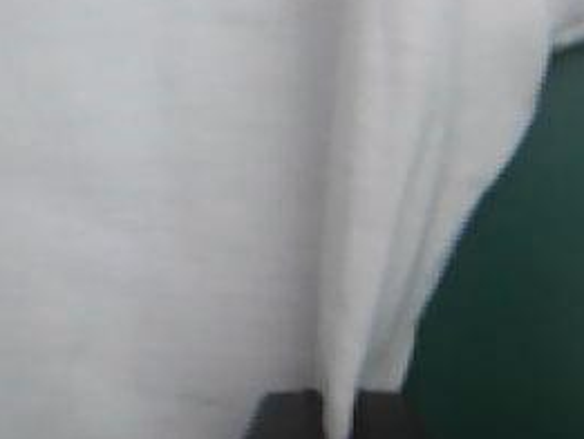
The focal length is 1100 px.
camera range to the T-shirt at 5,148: 13.5cm.
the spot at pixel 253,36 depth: 13.1cm.
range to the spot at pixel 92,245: 13.4cm.
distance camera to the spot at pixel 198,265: 13.2cm.
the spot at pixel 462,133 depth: 12.5cm.
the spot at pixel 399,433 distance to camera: 10.7cm.
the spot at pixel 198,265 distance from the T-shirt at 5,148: 2.8cm.
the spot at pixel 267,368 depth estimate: 13.1cm.
